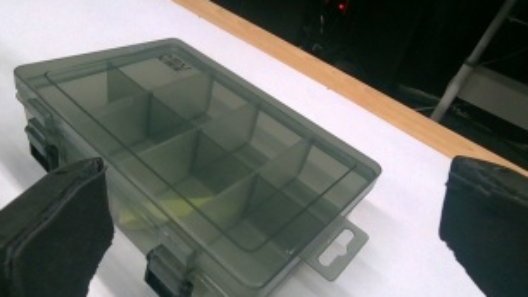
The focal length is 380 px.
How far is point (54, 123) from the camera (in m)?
0.210
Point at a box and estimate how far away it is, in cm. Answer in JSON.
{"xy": [238, 183], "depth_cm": 20.2}
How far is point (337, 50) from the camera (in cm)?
201.0
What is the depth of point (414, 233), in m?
0.263
